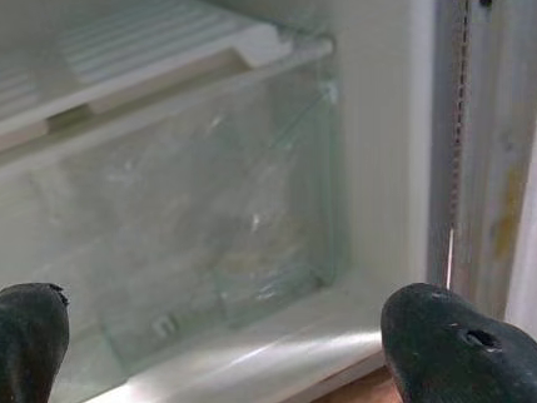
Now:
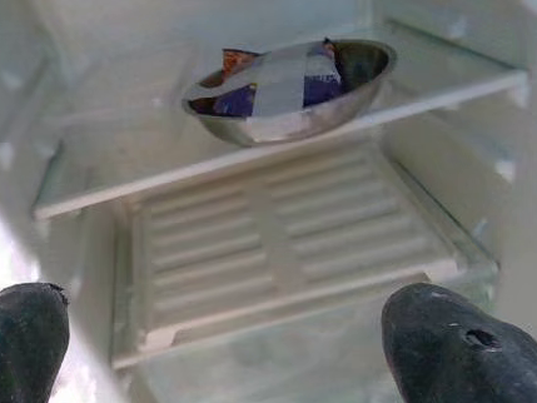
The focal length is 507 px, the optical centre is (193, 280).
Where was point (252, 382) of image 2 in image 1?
[42, 267]
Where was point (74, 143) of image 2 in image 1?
out of view
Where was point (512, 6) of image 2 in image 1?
out of view
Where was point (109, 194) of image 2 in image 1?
out of view
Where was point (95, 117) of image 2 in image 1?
out of view
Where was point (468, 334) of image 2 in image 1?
on the gripper
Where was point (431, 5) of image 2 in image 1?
out of view
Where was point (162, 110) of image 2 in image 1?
out of view
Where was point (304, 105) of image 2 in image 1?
out of view
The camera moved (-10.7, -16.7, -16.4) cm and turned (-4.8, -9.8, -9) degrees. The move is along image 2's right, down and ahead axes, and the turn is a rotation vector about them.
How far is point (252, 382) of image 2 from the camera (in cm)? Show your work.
In image 1: (42, 267)
Lens distortion: small
Corrected for the turn = (42, 267) rotated by (4.8, 9.8, 9) degrees = (139, 209)
Shift in y = 209 - 382 = -173 px
Pixels from centre = 209 - 280 = -71 px
Depth = (focal length * move down - pixels from centre * move ahead) / shift = (507 * (-16.7) - (-71) * (-16.4)) / (-173) = (-8466.9 - 1164.4) / (-173) = -9631.3 / (-173) = 55.7 cm
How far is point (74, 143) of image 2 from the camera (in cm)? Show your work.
In image 1: out of view, so can't triangulate
Depth by eye: about 44.9 cm
